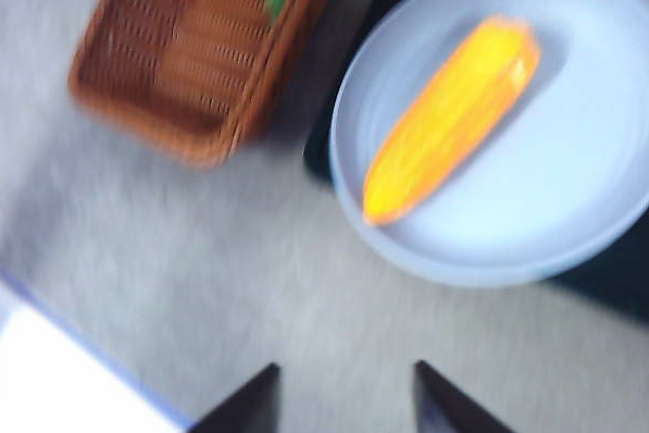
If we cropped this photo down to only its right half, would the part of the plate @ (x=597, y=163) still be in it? Yes
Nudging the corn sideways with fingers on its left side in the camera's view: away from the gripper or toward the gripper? Away from the gripper
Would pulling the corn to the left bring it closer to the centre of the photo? Yes
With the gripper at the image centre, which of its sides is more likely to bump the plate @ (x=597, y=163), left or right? Right
